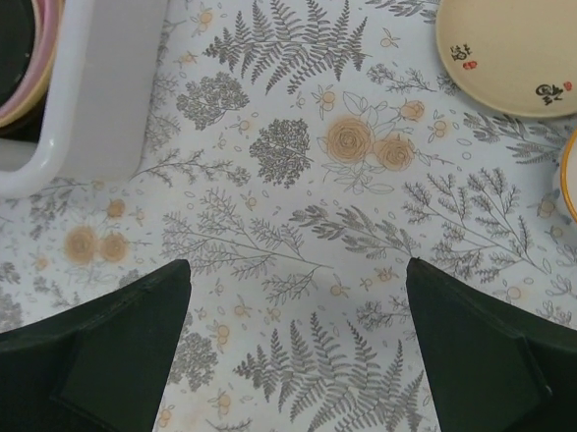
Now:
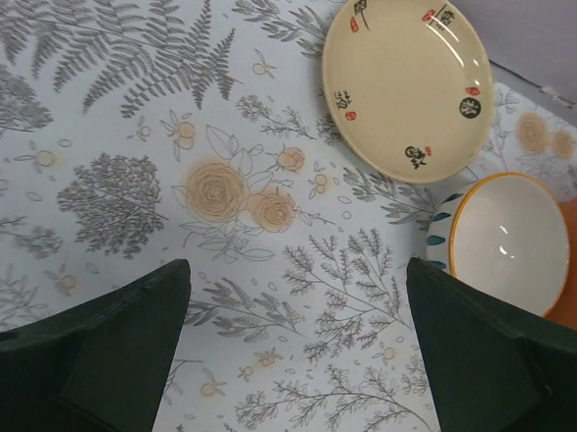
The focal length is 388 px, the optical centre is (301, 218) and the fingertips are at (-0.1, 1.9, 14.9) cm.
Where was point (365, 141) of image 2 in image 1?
[486, 86]
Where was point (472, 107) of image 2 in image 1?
out of view
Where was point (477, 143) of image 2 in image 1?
out of view
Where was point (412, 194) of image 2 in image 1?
[547, 133]
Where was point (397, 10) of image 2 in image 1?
out of view
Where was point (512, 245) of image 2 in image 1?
out of view
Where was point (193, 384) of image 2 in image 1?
[325, 284]
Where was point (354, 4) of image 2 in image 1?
out of view
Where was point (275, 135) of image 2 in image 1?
[398, 93]
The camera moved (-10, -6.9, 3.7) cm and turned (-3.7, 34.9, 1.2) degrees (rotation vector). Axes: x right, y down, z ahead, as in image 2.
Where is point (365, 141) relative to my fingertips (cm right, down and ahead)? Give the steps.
Match in image 1: (486, 86)
Lens distortion: small
Corrected for the turn = (486, 86) rotated by (3.7, -34.9, -1.2) degrees = (235, 68)
Disparity in x = 235 − 365 = -130 px
Pixels from centre = 235 − 301 = -66 px
Depth = (focal length × move right − pixels from centre × move ahead) / disparity = (388 × (-10) − (-66) × 3.7) / (-130) = (-3880 − (-244.2)) / (-130) = -3635.8 / (-130) = 28.0 cm
Right of the camera = (x − centre x) × depth / focal length = (365 − 301) × 28.0 / 388 = 4.6 cm
Down from the camera = (y − centre y) × depth / focal length = (141 − 218) × 28.0 / 388 = -5.6 cm
Offset = (right, down, depth) − fingertips = (4.6, -5.6, 28.0) − (-0.1, 1.9, 14.9) = (4.7, -7.5, 13.1) cm
Would closing now pinch that exact spot? no
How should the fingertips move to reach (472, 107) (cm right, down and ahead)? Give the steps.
Match in image 1: out of view, so can't triangulate
Depth by eye ≈ 31.5 cm
Right of the camera = (x − centre x) × depth / focal length = (472 − 301) × 31.5 / 388 = 13.9 cm
Down from the camera = (y − centre y) × depth / focal length = (107 − 218) × 31.5 / 388 = -9.0 cm
Offset = (right, down, depth) − fingertips = (13.9, -9.0, 31.5) − (-0.1, 1.9, 14.9) = (14.0, -10.9, 16.6) cm
Would closing now pinch that exact spot? no
